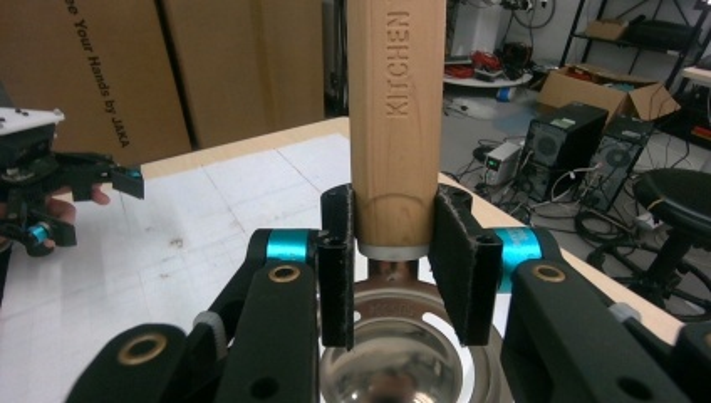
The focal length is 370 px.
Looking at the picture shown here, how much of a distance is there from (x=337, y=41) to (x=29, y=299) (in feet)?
6.629

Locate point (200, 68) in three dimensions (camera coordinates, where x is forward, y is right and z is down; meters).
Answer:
(1.741, -0.743, -0.637)

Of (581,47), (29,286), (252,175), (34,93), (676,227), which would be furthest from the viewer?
(581,47)

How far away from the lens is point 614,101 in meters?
1.975

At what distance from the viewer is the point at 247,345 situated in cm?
5.0

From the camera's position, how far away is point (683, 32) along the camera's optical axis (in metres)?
2.037

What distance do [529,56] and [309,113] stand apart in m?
1.878

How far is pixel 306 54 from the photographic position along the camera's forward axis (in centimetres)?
200.9

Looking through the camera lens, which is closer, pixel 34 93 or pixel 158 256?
pixel 158 256

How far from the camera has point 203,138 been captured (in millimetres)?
1909

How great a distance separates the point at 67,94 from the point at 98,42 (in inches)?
10.52

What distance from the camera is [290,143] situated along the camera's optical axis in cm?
70.9

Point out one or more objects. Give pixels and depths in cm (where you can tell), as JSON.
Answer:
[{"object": "slotted metal bowl", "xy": [394, 360]}, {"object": "handle", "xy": [394, 101], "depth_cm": 9.1}]

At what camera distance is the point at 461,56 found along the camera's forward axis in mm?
2845

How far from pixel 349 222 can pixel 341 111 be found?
2.236 m

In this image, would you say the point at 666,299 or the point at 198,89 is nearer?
the point at 666,299

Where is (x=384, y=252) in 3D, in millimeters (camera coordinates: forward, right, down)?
(100, 8, 14)

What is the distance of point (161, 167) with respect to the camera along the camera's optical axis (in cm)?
63.2
